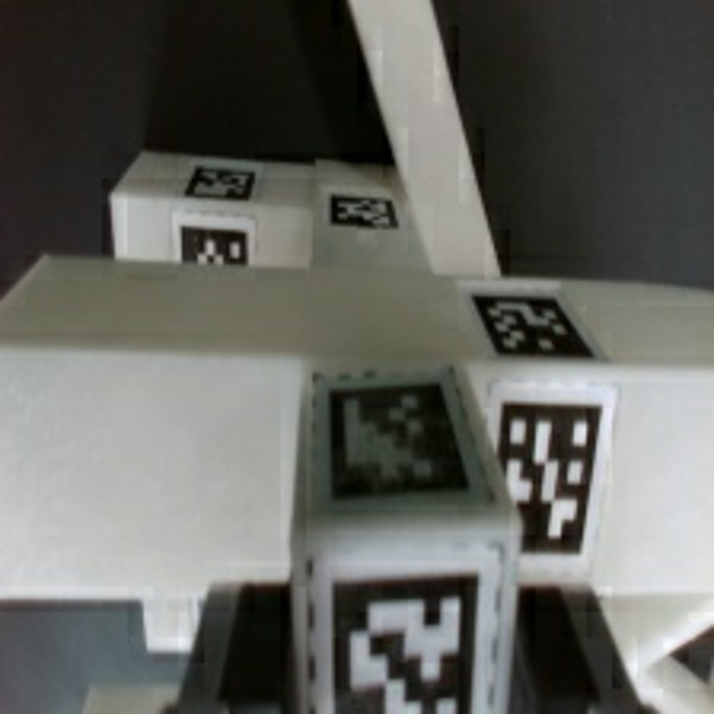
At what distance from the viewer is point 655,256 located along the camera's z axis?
205 millimetres

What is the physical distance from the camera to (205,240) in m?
0.139

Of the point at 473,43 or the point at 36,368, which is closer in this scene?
the point at 36,368

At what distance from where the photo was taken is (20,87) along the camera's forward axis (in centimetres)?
17.1

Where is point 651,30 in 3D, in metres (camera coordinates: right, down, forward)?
(0.106, -0.066, 0.184)

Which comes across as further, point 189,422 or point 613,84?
point 613,84

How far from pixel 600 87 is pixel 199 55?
0.145m

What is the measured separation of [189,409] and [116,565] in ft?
0.073

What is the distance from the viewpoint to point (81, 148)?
0.178m

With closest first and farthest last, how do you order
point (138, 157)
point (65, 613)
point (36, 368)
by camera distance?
point (36, 368) → point (138, 157) → point (65, 613)

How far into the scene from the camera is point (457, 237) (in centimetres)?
15.7

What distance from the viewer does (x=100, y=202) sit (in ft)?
0.599

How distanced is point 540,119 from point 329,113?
0.078 metres

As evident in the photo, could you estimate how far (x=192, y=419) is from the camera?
3.42 inches

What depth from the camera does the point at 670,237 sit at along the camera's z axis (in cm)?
20.4

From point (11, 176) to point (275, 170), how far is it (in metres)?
0.093

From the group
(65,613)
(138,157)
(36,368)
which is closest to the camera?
(36,368)

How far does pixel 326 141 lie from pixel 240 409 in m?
0.109

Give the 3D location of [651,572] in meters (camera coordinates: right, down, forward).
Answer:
(0.058, 0.025, 0.102)

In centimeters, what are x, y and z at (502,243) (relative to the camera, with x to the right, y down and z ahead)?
(5.5, -2.4, 19.9)

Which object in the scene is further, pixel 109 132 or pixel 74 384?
pixel 109 132

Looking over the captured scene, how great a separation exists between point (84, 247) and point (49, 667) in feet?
0.382

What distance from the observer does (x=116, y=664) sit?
0.230m
